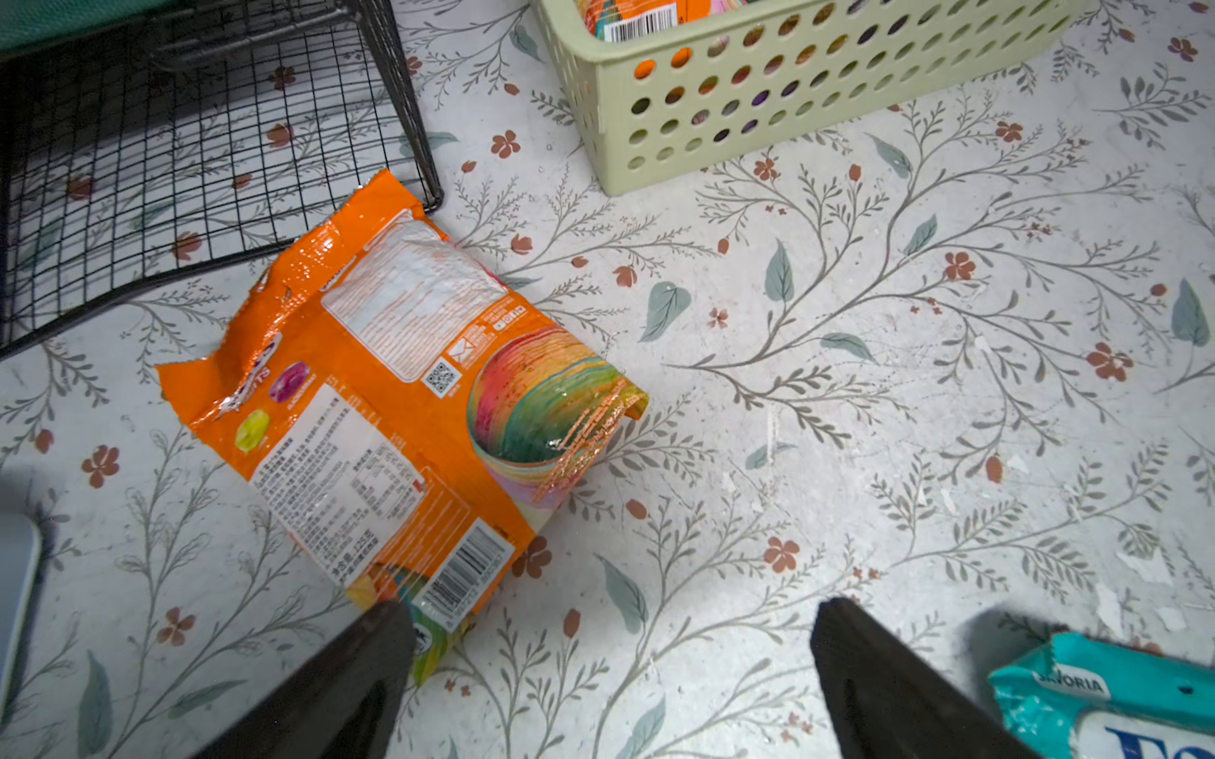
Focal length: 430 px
### width of the orange candy bag seen at (411, 412)? Answer in a sentence.
Edge to edge, the orange candy bag seen at (411, 412) spans 158 millimetres.

### Please tell me the depth of the basket seen at (690, 96) as seen from the camera. Answer in a sentence.
In camera coordinates, the basket seen at (690, 96) has a depth of 176 millimetres.

### Judging from the image, how far is the basket seen at (690, 96) from the teal bag seen at (1090, 699)? Answer in a sentence.
The distance separating the basket seen at (690, 96) and the teal bag seen at (1090, 699) is roughly 257 millimetres.

### Estimate depth: the teal bag seen at (1090, 699). Answer in a sentence.
The teal bag seen at (1090, 699) lies at roughly 150 millimetres from the camera.

